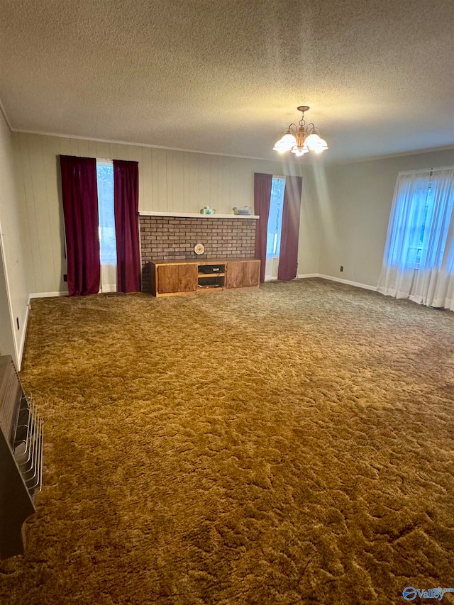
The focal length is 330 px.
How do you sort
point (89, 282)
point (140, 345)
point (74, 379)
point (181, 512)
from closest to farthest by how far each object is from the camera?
point (181, 512) → point (74, 379) → point (140, 345) → point (89, 282)

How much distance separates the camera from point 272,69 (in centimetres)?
248

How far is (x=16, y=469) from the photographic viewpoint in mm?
1358

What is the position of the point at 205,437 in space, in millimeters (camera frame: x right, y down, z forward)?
(-137, 861, 2119)

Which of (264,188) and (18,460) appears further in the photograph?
(264,188)

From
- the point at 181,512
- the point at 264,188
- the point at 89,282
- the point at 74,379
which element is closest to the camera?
the point at 181,512

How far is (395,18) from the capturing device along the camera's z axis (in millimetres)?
1823

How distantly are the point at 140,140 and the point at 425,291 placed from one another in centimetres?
518

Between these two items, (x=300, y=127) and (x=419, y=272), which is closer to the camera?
(x=300, y=127)

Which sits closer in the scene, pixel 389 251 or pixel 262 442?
pixel 262 442

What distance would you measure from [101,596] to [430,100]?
13.6ft

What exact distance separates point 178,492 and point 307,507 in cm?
65

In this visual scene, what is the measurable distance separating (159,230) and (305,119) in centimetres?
311

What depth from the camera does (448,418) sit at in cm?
242

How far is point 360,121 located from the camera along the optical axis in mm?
3766

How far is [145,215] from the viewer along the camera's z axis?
572cm

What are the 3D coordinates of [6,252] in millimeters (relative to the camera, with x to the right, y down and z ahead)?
(-1907, -428, 2879)

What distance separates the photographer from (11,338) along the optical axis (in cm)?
278

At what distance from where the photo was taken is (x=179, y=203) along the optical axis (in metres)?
6.06

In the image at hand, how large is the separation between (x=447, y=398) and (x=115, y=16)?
3.49 metres

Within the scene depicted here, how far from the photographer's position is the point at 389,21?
186 cm

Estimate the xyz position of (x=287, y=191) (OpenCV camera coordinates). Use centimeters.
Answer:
(127, -233, 697)

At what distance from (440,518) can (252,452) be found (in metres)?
0.97
